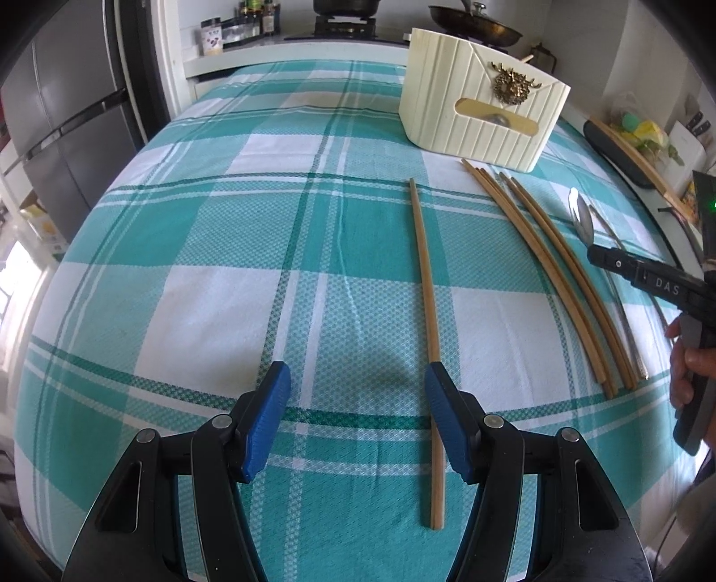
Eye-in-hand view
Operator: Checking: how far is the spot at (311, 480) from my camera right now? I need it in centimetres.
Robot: 9.9 cm
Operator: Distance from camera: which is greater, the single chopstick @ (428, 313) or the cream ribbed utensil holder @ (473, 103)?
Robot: the cream ribbed utensil holder
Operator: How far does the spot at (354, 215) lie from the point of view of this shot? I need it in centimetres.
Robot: 18.4 cm
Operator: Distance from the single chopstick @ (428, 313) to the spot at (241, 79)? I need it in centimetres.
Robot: 58.0 cm
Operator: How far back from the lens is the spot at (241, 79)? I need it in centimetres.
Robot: 39.6 cm
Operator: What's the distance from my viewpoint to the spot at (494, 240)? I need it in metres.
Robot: 0.185 m
